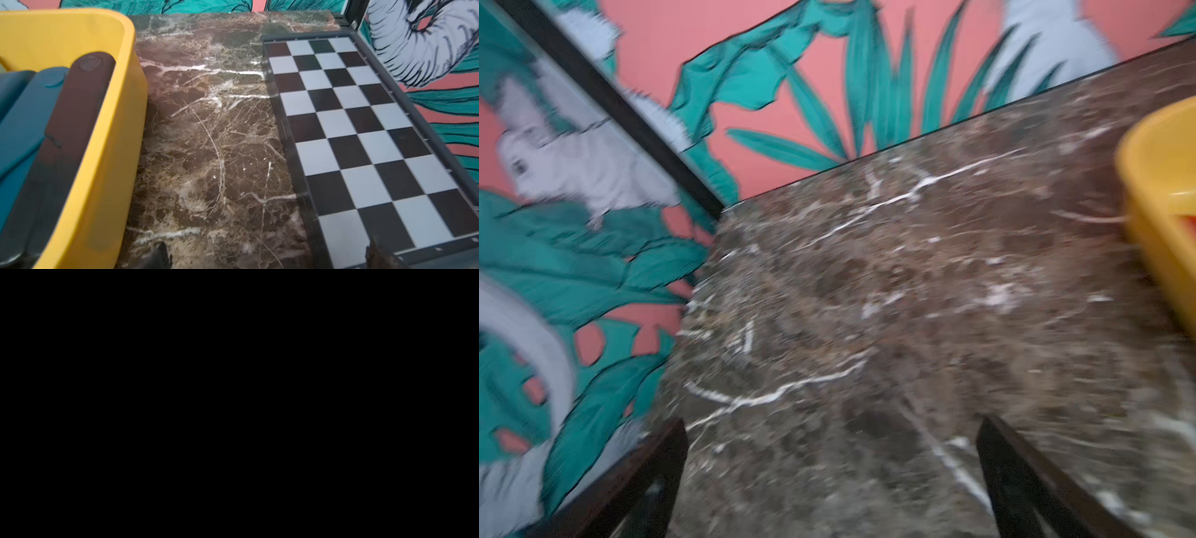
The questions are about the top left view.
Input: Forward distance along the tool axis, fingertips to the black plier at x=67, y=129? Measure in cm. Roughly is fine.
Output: Approx. 5 cm.
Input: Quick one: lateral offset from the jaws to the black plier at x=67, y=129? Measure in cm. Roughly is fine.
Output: Looks like 13 cm to the left.
